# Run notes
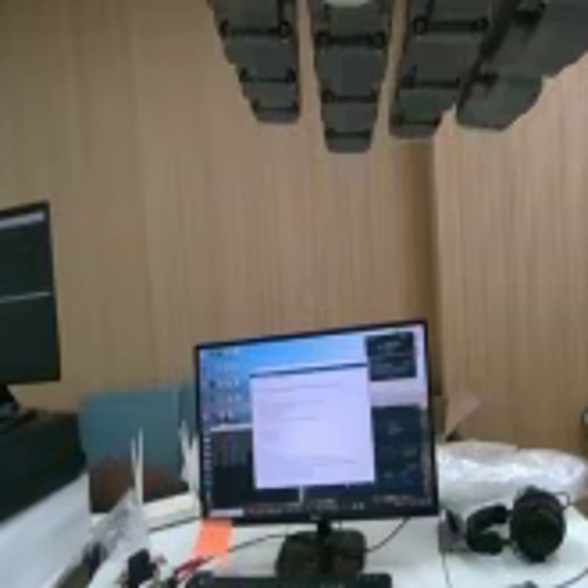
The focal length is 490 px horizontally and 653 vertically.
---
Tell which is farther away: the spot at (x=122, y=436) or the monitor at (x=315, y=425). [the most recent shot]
the spot at (x=122, y=436)
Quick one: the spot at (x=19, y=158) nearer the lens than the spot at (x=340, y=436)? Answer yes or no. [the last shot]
no
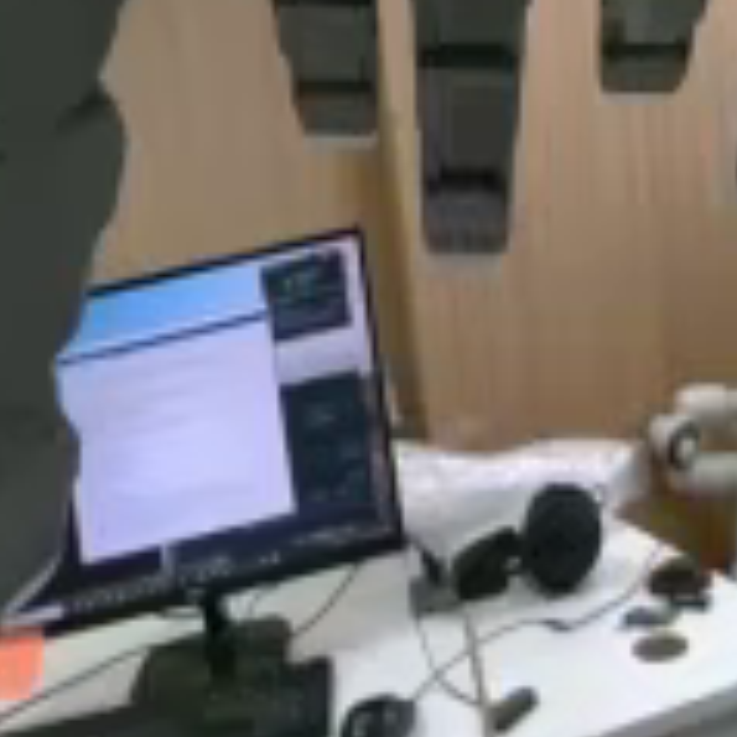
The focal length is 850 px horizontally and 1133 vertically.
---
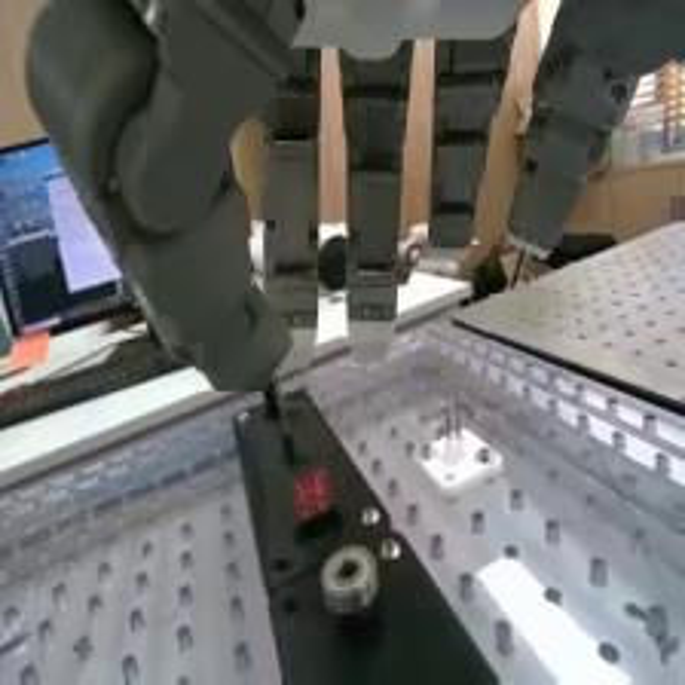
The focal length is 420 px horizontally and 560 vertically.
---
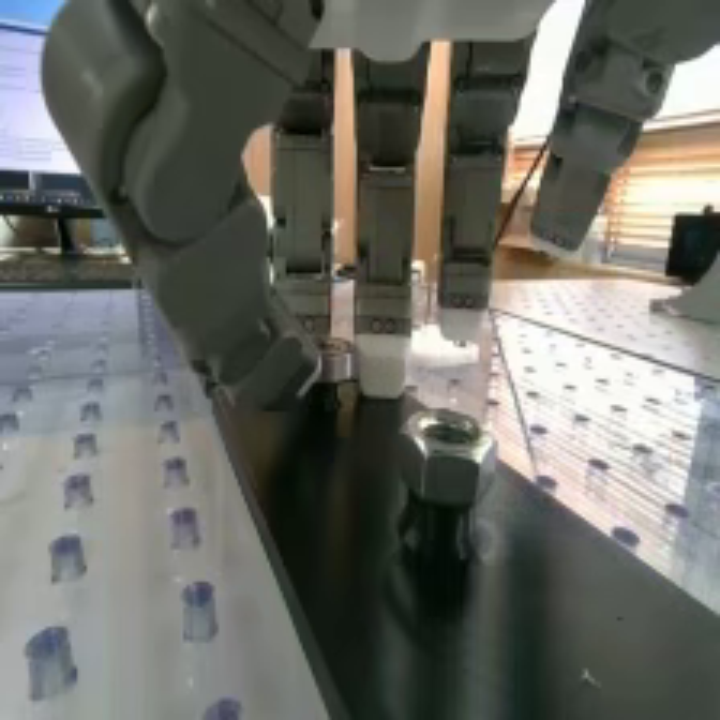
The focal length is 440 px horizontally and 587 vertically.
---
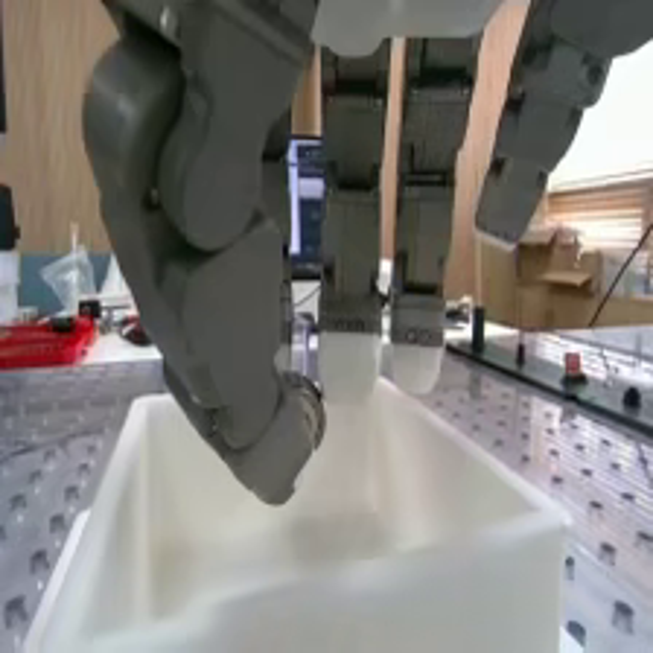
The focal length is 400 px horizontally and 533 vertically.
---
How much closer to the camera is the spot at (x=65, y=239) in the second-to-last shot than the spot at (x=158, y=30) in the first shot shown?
1.75 metres
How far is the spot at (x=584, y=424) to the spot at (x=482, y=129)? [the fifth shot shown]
about 3.22 metres
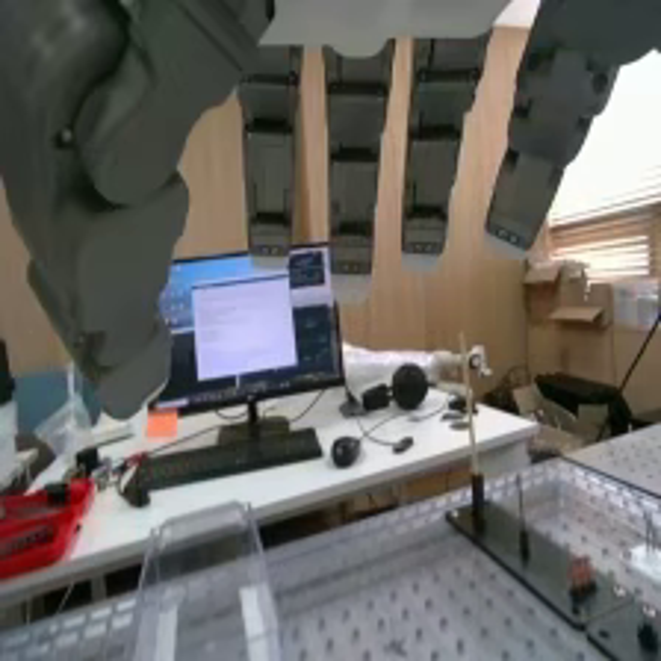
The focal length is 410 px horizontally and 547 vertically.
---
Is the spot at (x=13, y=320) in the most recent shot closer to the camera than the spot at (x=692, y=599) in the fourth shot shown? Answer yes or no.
no
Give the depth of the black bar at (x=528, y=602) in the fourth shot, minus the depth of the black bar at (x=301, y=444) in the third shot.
-0.23 metres
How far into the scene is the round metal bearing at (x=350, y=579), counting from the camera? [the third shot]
about 0.17 metres
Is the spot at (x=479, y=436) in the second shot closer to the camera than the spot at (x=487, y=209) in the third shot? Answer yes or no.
yes
